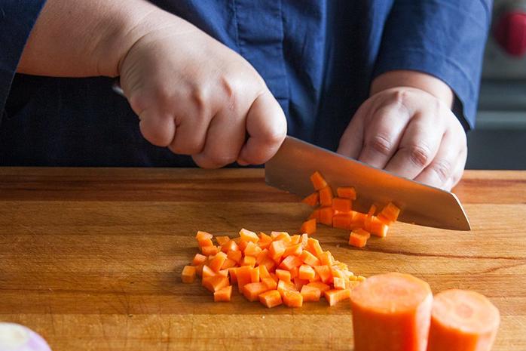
the depth at the carrot slice at (457, 346)?
[A] 644 millimeters
[B] 1620 millimeters
[C] 1022 millimeters
[D] 2569 millimeters
A
Work out how far the chef's knife at (365, 183) is from the camera's viewpoint.
[A] 1627 millimeters
[B] 829 millimeters
B
What's the depth to the pile of diced carrot at (270, 268)?
[A] 356 millimeters
[B] 772 millimeters
[C] 524 millimeters
B
Camera distance of the surface at (481, 217)?
[A] 843 millimeters
[B] 1494 millimeters
A
From the viewpoint of this shot, is the surface at (18, 32) under 400 millimeters away?
[A] No
[B] Yes
A
What's the as-the-crow-flies distance from the surface at (92, 237) to the pile of diced carrot at (270, 268)?
[A] 66 millimeters
[B] 95 millimeters
[C] 46 millimeters
[D] 136 millimeters
D
Of the surface at (279, 347) and the surface at (92, 237), which sits deeper in the scene?
[A] the surface at (279, 347)
[B] the surface at (92, 237)
B
Not the pixel distance, the real one: how far is the carrot slice at (457, 346) from the chef's knife at (365, 183)?
[A] 214 millimeters
[B] 74 millimeters
[C] 126 millimeters
[D] 363 millimeters
A
